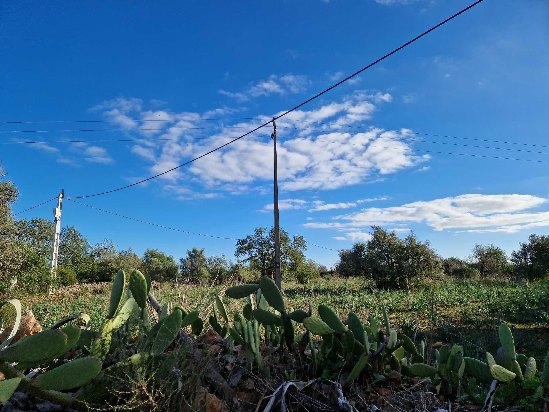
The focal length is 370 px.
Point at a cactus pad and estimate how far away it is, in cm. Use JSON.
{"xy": [70, 375], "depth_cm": 182.9}
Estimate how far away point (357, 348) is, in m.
2.037
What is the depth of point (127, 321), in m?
2.044
